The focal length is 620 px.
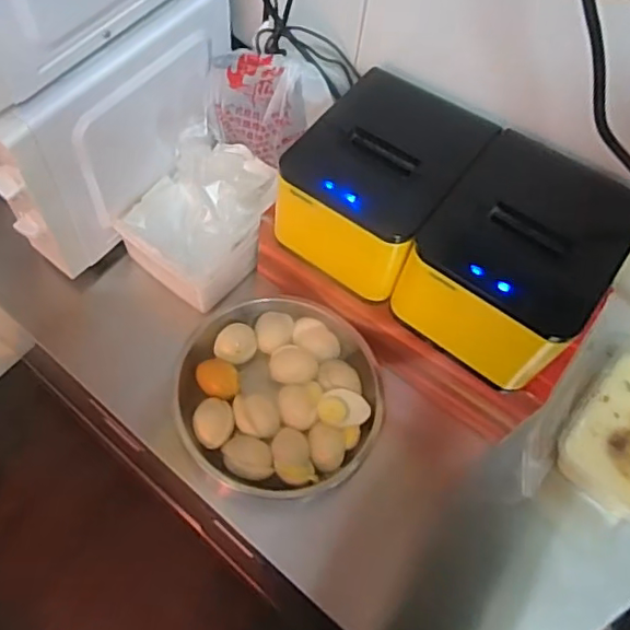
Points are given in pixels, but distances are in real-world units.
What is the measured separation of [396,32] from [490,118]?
4.83 inches

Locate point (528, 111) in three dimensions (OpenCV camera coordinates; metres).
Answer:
(0.185, -0.182, 0.557)

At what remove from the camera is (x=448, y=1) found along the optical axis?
20.95 inches

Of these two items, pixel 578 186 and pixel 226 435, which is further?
pixel 226 435

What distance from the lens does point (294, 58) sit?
0.60 meters

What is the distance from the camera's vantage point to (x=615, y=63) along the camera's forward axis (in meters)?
0.50

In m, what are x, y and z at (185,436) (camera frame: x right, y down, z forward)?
(-0.132, 0.120, 0.623)

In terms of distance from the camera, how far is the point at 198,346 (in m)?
0.68

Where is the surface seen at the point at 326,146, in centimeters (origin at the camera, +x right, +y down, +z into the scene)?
(0.9, -15.3, 54.6)

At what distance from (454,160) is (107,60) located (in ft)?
1.11

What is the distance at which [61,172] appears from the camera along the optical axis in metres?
0.58

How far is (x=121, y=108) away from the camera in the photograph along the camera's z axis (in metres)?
0.60

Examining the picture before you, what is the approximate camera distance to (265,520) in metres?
1.12

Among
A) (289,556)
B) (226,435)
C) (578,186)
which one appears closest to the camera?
(578,186)

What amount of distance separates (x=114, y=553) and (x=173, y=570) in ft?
0.49

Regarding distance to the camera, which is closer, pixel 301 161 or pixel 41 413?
pixel 301 161

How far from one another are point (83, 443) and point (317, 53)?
4.052ft

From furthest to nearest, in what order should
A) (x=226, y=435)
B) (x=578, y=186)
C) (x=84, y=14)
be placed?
(x=226, y=435) > (x=578, y=186) > (x=84, y=14)

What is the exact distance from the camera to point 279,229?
0.61 metres

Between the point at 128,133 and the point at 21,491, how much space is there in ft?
3.79

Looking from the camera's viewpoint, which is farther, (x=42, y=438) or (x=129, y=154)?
(x=42, y=438)

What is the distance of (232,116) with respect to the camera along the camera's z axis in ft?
2.26

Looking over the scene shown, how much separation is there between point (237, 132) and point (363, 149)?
9.05 inches
